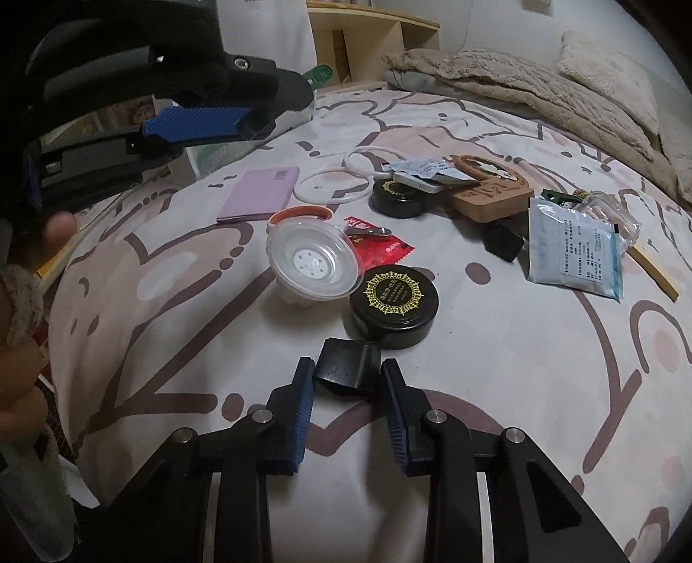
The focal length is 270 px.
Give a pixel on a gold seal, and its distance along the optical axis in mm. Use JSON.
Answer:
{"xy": [392, 303], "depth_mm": 136}

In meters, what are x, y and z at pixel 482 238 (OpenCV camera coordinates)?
(0.110, -0.049, 0.195)

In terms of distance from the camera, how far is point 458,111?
0.444 m

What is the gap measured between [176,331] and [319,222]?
11.7 cm

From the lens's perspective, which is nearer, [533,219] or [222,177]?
[533,219]

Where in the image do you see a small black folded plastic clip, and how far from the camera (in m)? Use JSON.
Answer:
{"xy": [346, 366], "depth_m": 0.113}

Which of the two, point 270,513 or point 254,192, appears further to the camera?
point 254,192

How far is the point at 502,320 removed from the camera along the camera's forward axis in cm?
14.4

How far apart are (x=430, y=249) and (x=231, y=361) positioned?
0.509 feet

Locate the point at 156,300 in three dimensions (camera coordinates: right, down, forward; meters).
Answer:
(-0.148, 0.001, 0.168)

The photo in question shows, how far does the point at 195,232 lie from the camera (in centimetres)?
22.0

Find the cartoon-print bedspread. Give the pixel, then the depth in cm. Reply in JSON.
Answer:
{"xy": [476, 390], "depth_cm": 11.9}

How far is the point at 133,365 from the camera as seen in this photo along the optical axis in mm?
132

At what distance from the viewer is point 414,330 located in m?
0.129

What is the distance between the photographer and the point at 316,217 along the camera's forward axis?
0.719 feet

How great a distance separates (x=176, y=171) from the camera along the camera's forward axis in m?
0.291

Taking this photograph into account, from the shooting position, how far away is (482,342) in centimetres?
13.6

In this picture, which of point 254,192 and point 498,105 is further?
point 498,105

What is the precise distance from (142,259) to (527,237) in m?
0.342

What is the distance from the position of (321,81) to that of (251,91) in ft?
0.156
